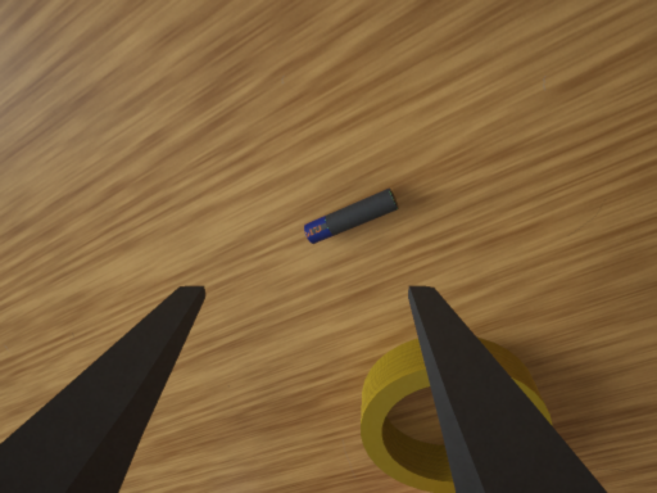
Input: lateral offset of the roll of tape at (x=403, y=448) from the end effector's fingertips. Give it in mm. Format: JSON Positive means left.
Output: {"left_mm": -52}
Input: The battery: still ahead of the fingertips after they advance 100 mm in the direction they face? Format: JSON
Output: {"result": false}
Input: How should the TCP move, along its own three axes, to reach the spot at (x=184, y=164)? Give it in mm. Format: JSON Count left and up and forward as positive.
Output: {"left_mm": 62, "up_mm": 22, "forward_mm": 73}
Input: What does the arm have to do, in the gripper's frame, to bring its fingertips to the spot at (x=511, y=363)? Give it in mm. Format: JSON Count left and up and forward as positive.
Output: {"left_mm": -100, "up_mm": -72, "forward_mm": 43}
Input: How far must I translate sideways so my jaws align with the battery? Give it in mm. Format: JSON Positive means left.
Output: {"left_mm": -17}
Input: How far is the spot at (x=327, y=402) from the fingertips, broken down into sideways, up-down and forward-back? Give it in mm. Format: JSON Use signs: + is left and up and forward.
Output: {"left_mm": -6, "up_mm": -125, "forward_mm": 64}
